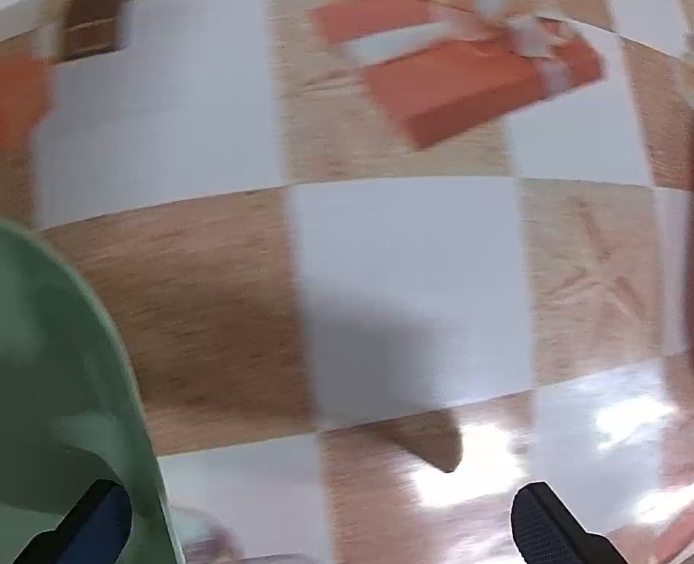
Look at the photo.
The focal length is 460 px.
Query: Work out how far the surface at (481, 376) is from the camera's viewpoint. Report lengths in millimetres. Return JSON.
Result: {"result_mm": 131}
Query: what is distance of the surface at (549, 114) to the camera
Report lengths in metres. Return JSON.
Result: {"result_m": 0.135}
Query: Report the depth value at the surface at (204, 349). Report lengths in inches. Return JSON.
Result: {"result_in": 4.5}
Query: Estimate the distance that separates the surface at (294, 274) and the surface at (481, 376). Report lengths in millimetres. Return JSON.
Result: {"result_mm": 63}
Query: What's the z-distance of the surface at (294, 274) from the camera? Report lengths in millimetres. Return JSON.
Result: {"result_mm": 119}
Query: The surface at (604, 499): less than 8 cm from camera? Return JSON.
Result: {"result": false}
